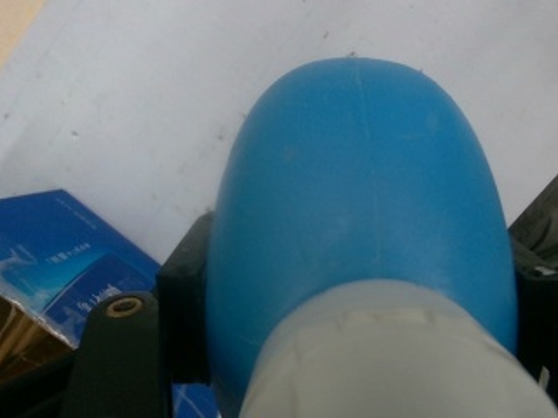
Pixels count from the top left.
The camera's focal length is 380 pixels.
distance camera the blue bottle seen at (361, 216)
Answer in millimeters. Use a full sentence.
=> Relative to the camera, the blue bottle seen at (361, 216) sits at a depth of 70 mm.
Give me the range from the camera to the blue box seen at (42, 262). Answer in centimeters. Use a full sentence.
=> The range from the camera to the blue box seen at (42, 262) is 29.3 cm.
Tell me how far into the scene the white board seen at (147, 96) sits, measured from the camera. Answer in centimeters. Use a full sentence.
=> The white board seen at (147, 96) lies at roughly 38.7 cm from the camera.
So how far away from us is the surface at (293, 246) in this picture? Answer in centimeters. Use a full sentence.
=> The distance from the camera to the surface at (293, 246) is 7.0 cm.
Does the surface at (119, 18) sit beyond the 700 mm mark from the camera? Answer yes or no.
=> no
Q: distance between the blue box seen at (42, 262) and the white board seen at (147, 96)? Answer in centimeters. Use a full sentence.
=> The distance separating the blue box seen at (42, 262) and the white board seen at (147, 96) is roughly 18.5 cm.
